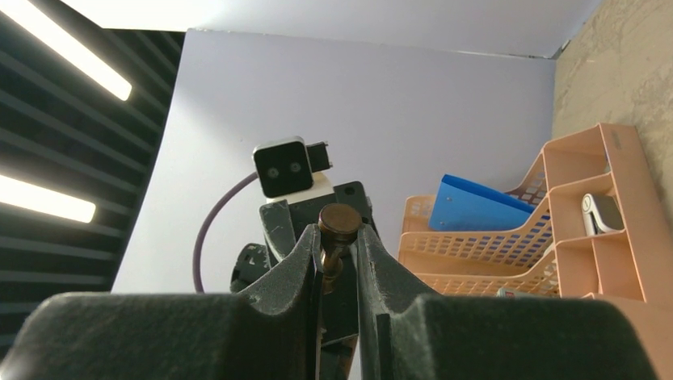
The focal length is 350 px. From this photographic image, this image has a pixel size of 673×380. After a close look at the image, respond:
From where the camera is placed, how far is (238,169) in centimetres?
84.7

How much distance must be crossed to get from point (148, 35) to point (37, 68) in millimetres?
759

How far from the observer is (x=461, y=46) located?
0.814 m

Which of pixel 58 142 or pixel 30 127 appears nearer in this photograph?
pixel 30 127

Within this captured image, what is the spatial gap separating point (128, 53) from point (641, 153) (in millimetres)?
2554

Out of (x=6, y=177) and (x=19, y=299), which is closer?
(x=6, y=177)

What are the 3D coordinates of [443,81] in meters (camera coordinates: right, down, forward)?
(0.252, -0.255, 0.818)

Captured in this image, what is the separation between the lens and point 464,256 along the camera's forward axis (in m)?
0.658

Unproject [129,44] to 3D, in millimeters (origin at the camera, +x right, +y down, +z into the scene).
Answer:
(-1275, -896, 2189)

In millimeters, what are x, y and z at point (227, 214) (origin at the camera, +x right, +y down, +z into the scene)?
(-253, 57, 819)

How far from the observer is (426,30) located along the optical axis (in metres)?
0.788

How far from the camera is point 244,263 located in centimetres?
32.0

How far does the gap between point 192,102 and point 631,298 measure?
943 millimetres

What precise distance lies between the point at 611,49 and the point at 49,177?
7.638 feet

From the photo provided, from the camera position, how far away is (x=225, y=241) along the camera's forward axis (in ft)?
2.633

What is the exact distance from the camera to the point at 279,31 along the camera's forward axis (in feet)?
2.956

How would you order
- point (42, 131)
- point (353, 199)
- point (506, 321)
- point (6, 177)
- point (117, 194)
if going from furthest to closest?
point (117, 194), point (42, 131), point (6, 177), point (353, 199), point (506, 321)

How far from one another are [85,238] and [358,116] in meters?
2.032

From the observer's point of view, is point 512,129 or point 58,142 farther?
point 58,142

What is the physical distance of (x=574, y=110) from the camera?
0.620 metres

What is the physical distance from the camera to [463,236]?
1.989ft

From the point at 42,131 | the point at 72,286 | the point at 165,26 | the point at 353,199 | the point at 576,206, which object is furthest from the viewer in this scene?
the point at 72,286
